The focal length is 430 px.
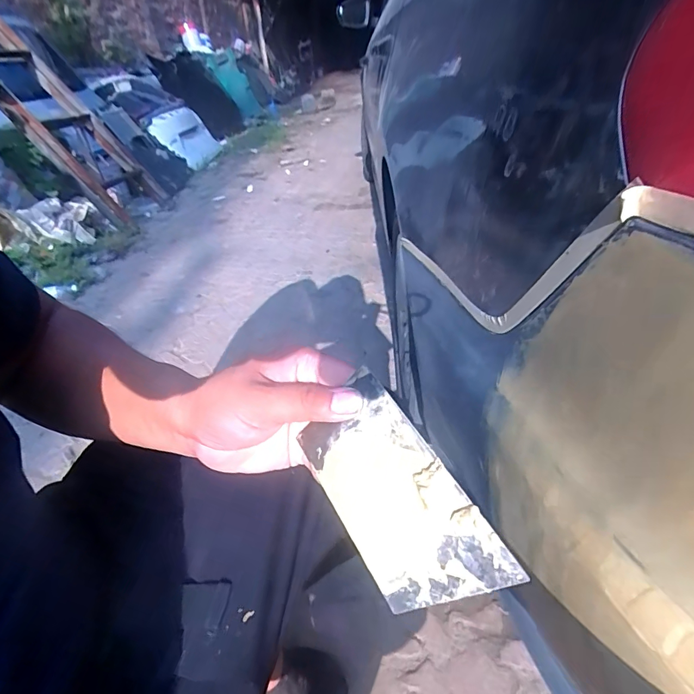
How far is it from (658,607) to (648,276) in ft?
0.587

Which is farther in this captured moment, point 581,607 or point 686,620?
point 581,607

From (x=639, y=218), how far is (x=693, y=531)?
0.156 m

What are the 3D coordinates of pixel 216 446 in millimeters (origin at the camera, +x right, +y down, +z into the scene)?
(-86, 66, 284)

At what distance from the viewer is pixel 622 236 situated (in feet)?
0.706

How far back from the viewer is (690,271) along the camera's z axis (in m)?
0.183

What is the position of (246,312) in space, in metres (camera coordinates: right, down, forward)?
(-0.438, -0.150, 1.858)

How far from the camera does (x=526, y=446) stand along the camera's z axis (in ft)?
1.120

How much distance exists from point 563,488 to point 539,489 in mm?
27

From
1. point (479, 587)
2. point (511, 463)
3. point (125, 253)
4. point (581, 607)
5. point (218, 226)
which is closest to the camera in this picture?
point (479, 587)

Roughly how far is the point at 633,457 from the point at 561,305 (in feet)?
0.330

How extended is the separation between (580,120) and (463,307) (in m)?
0.511

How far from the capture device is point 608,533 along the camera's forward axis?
261 millimetres

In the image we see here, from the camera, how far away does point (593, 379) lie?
263mm

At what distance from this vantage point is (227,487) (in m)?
0.416

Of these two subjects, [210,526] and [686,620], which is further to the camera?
[210,526]

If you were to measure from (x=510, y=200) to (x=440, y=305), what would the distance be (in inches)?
38.71

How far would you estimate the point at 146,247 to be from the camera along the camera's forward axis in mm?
2324

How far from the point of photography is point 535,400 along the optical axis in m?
0.329

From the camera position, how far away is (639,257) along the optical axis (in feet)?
0.674

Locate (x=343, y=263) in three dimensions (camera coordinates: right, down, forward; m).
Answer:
(-0.018, -0.422, 2.162)

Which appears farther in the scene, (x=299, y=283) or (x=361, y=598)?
(x=299, y=283)

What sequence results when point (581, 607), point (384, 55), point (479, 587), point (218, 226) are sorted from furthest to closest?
point (218, 226) → point (384, 55) → point (581, 607) → point (479, 587)
